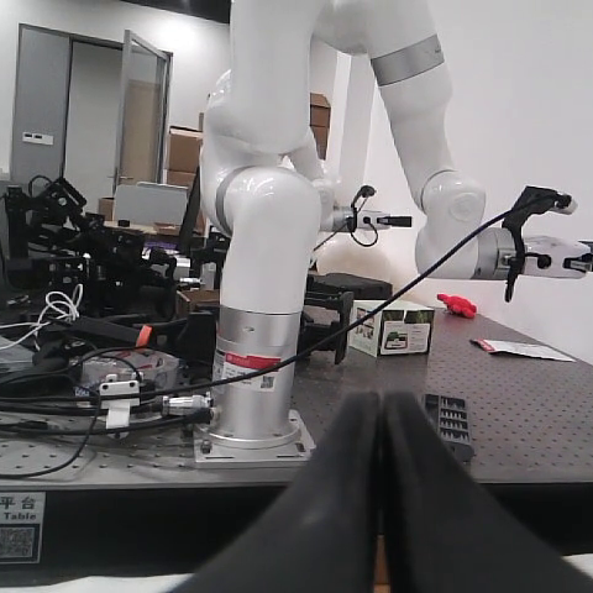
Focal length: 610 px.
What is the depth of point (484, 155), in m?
1.91
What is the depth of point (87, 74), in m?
5.04
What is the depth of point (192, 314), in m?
0.87
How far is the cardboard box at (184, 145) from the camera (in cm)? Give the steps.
True size ≈ 29.6 cm
Endpoints: (180, 170), (187, 129)
Size in pixels = √((187 − 180)² + (170 − 129)²) = 42 px
Depth = focal length × true size ÷ size in pixels = 610 × 29.6 ÷ 42 = 429.9 cm
